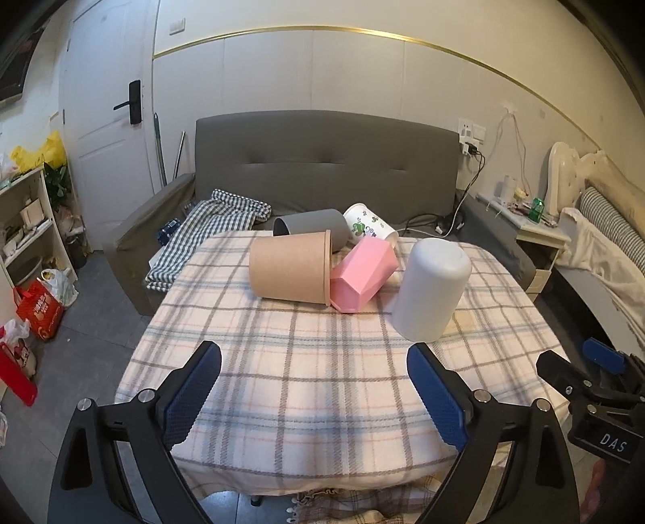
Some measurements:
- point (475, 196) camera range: 107.5 centimeters
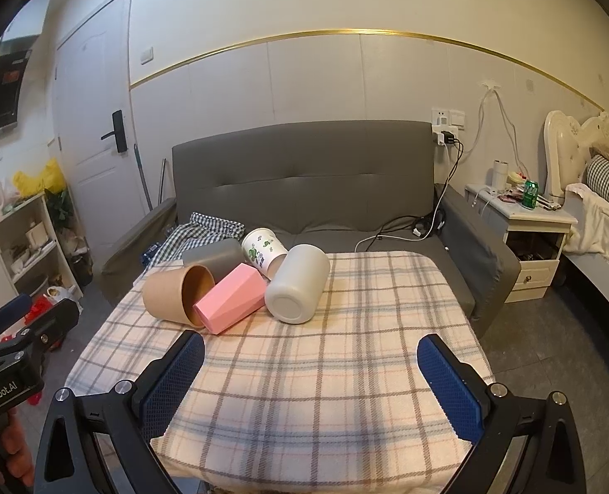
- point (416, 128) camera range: 87.1 centimeters
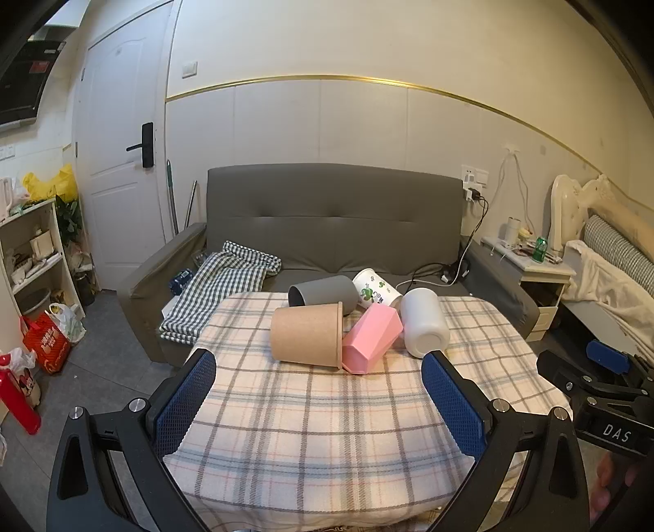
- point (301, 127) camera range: 96.5 centimeters
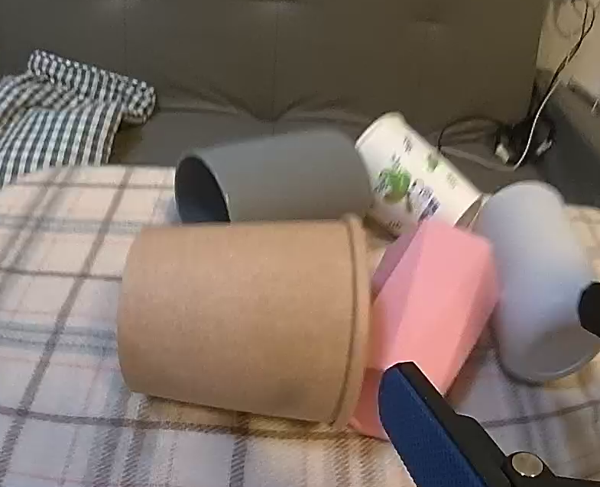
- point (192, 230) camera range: 18.2 centimeters
